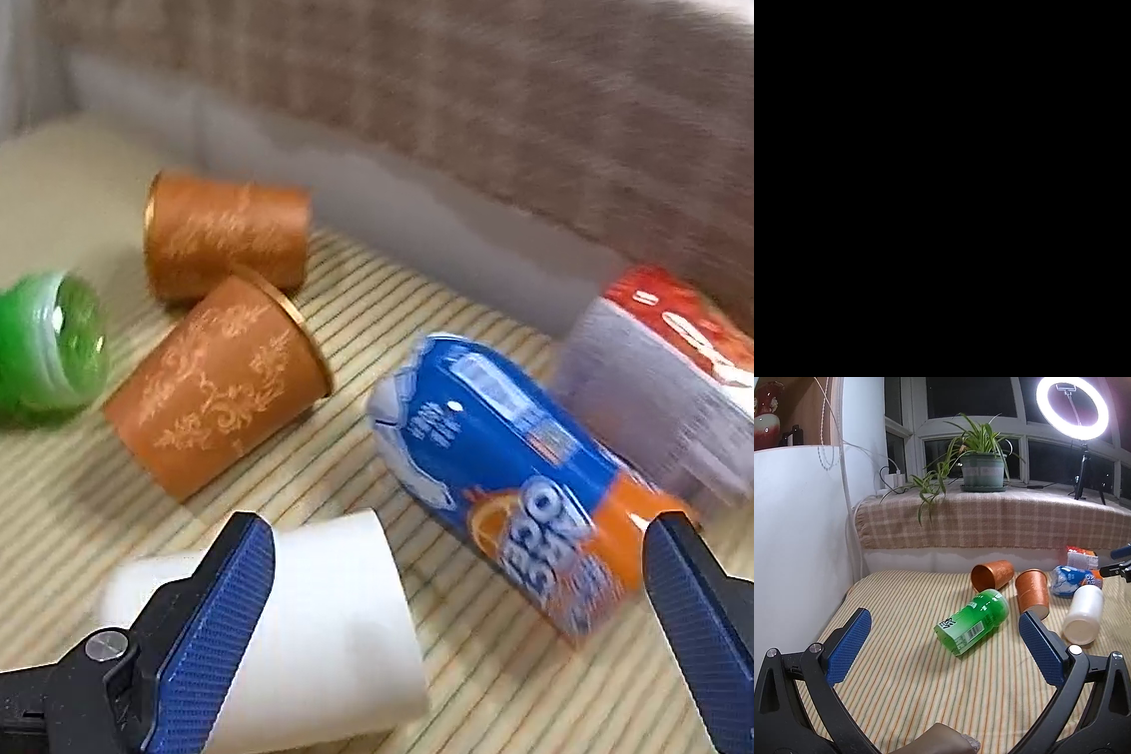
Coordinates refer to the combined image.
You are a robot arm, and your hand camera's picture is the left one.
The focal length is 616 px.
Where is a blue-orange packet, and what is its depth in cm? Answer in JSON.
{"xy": [520, 482], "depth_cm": 20.2}
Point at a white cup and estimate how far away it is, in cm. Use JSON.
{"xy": [311, 628], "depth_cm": 15.0}
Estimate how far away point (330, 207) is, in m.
0.383
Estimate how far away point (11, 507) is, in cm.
22.2
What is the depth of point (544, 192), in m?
0.287
